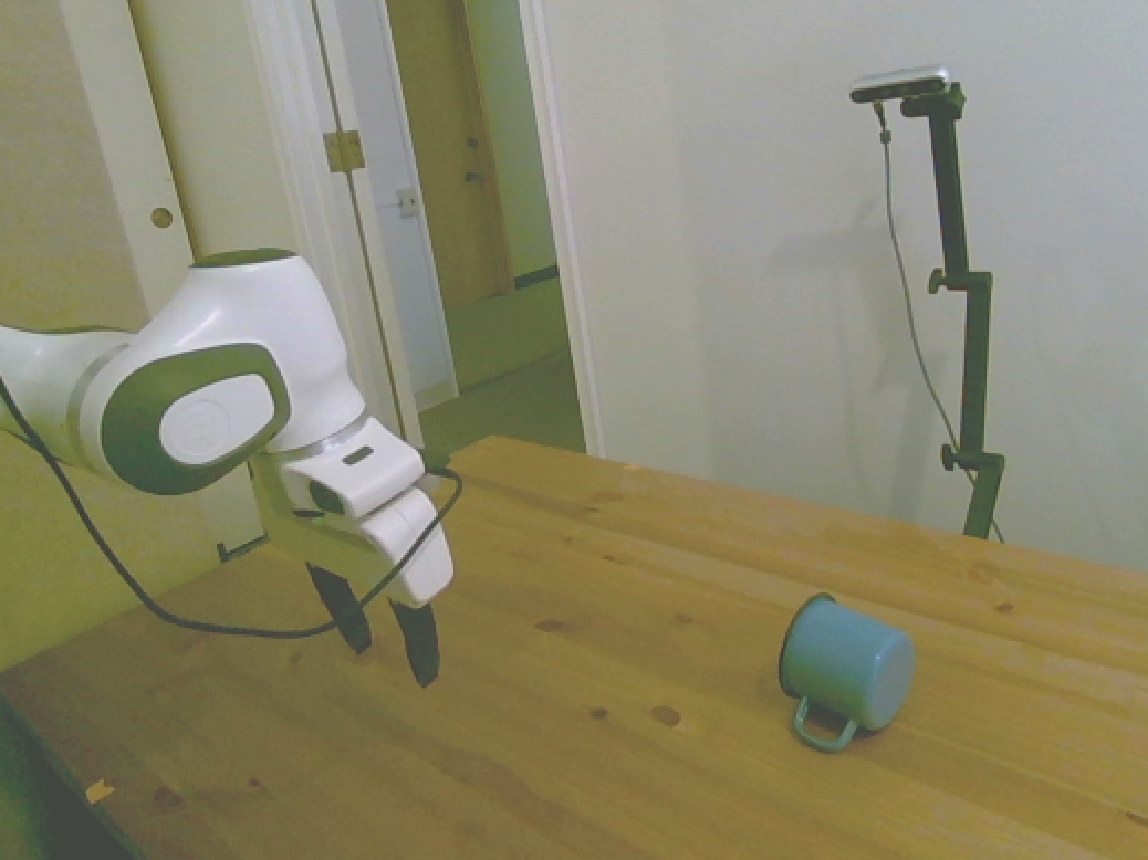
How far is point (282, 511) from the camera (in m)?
0.688
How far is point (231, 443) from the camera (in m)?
0.530
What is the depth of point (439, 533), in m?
0.608
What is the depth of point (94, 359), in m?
0.540
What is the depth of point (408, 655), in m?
0.660
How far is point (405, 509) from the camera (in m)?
0.595
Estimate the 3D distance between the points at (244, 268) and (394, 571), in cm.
22.6
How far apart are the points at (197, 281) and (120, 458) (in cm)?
12.0
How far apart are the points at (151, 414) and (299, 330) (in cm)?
10.8
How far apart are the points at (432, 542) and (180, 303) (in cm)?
22.6
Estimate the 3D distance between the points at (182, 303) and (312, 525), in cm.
20.2
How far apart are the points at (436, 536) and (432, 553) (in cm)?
1.2
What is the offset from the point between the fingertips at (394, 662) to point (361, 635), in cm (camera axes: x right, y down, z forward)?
-3.3, -1.4, 2.1
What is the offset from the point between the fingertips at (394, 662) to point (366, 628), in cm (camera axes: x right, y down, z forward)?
-3.0, -1.9, 2.4
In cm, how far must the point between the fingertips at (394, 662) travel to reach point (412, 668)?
5.0
